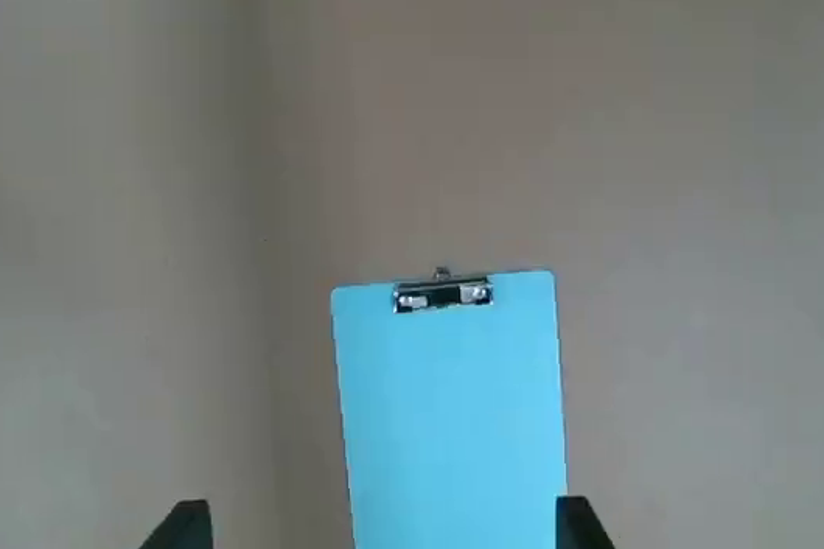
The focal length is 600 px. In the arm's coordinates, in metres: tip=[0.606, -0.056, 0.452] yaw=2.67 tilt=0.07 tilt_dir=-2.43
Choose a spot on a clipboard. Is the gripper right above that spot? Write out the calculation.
Clipboard: at (448, 363)
Going straight down, the gripper lands at: (402, 326)
Offset right in the picture ≈ 0.046 m
Offset up in the picture ≈ -0.038 m
Picture right, in the arm's axes = (cos(yaw), sin(yaw)) = (cos(2.67), sin(2.67)) = (-0.891, 0.454)
Picture up, in the arm's axes = (-sin(yaw), cos(yaw)) = (-0.454, -0.891)
Move = offset right × picture right + offset up × picture up = 0.046 × (-0.891, 0.454) + (-0.038) × (-0.454, -0.891) = (-0.024, 0.055) m
Goal = tip + move = (0.606, -0.056) + (-0.024, 0.055) = (0.582, -0.001) m
Distance to move = √((-0.024)² + 0.055²) = 0.060 m
Lined up (within 0.02 m)? 0.060 ≥ 0.02, so no
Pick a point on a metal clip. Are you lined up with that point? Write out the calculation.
Metal clip: at (445, 290)
Going straight down, the gripper lands at: (402, 326)
Offset right in the picture ≈ 0.043 m
Offset up in the picture ≈ 0.035 m
Picture right, in the arm's axes = (cos(yaw), sin(yaw)) = (cos(2.67), sin(2.67)) = (-0.891, 0.454)
Picture up, in the arm's axes = (-sin(yaw), cos(yaw)) = (-0.454, -0.891)
Move = offset right × picture right + offset up × picture up = 0.043 × (-0.891, 0.454) + 0.035 × (-0.454, -0.891) = (-0.054, -0.012) m
Goal = tip + move = (0.606, -0.056) + (-0.054, -0.012) = (0.552, -0.068) m
Distance to move = √((-0.054)² + (-0.012)²) = 0.055 m
Lined up (within 0.02 m)? 0.055 ≥ 0.02, so no
